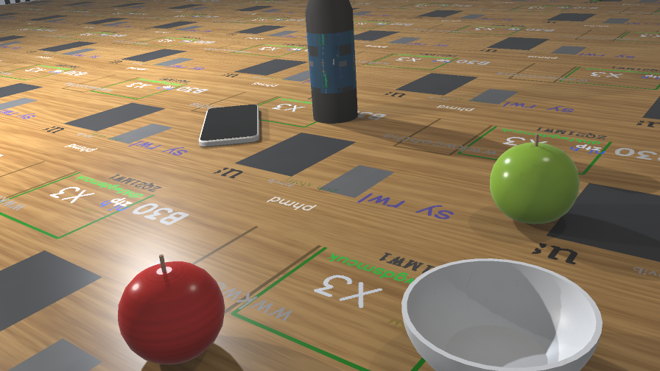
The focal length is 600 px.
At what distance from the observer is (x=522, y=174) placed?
465 mm

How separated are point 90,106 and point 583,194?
0.742 metres

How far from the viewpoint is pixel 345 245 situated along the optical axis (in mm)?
484

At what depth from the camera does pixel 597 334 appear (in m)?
0.306

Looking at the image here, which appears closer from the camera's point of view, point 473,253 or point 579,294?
point 579,294

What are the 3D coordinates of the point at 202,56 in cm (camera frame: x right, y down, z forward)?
(-27.0, -27.4, 128.4)

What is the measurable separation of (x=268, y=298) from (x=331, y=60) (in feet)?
1.341

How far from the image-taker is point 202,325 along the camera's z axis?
343mm

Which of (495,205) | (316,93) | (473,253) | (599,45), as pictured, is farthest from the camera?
(599,45)

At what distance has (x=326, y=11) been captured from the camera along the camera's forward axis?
731 mm

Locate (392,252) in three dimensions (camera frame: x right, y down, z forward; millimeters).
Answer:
(49, 52, 469)

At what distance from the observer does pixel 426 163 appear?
25.08 inches

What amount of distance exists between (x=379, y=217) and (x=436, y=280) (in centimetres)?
15.7

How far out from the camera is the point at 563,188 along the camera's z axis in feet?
1.514

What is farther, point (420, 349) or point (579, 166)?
point (579, 166)

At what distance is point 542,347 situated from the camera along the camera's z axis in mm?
349

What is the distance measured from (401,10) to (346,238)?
1376 mm
